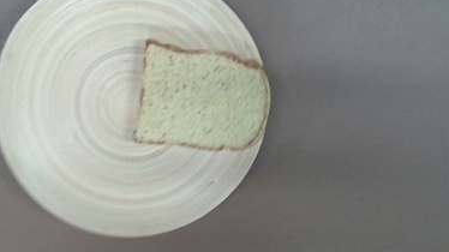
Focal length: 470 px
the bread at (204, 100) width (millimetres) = 140
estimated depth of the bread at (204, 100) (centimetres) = 51.1
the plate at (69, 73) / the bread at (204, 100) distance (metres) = 0.154
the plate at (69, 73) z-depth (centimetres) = 52.1
